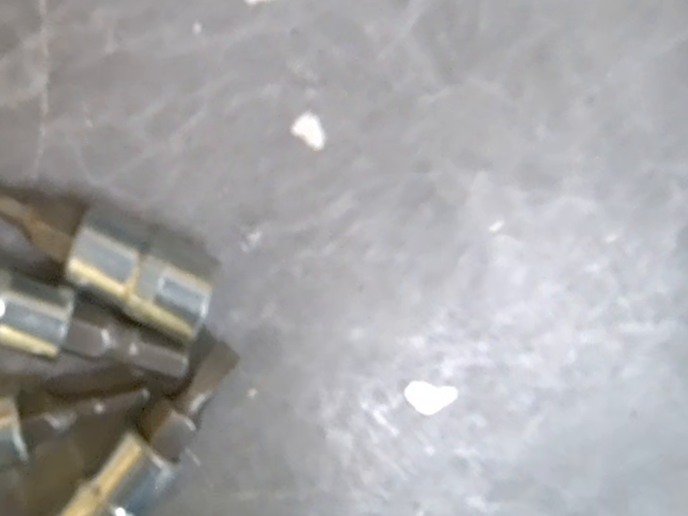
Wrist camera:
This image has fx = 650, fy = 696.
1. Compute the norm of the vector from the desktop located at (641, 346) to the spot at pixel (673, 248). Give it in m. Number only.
0.013
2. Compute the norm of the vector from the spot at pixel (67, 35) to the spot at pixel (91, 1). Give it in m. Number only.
0.005
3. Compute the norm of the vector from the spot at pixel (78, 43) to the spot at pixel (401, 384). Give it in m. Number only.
0.061
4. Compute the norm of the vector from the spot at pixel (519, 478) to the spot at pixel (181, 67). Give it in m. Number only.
0.072
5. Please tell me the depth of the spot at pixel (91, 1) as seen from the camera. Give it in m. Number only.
0.078
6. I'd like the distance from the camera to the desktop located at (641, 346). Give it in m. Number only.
0.104
